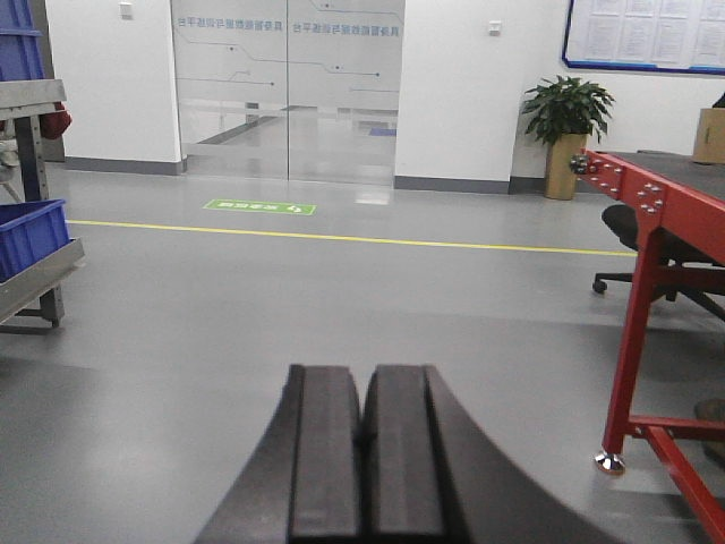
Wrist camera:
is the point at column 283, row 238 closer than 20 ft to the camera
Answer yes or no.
Yes

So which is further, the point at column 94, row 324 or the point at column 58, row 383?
The point at column 94, row 324

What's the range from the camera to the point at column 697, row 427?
4.8 ft

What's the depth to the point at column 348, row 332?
7.2 ft

